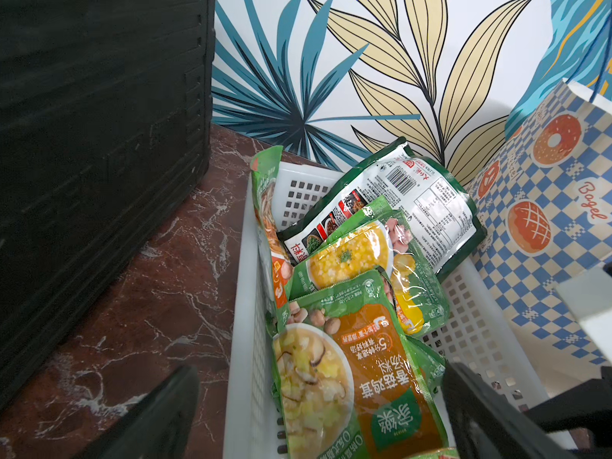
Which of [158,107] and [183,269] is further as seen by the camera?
[183,269]

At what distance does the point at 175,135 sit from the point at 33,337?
192 mm

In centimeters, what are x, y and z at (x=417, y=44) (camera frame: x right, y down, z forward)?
(18.2, -28.2, 40.7)

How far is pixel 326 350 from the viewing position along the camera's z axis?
23.9 cm

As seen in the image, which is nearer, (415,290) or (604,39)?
(415,290)

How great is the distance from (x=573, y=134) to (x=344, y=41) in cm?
34.0

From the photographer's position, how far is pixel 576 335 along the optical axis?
0.242 meters

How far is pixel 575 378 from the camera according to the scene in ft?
0.901

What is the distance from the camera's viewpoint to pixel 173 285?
0.954 ft

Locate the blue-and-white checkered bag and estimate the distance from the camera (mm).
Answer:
[573,222], 212 mm

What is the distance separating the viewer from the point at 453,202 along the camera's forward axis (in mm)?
280

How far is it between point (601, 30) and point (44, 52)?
2.139 ft

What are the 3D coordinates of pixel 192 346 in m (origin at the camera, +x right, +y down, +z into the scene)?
(-0.110, 0.107, 0.259)

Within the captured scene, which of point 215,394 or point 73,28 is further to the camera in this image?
point 215,394

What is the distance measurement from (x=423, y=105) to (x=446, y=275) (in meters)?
0.317

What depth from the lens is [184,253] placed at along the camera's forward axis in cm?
31.9

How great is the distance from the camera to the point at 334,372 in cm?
22.7

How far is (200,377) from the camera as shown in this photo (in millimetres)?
245
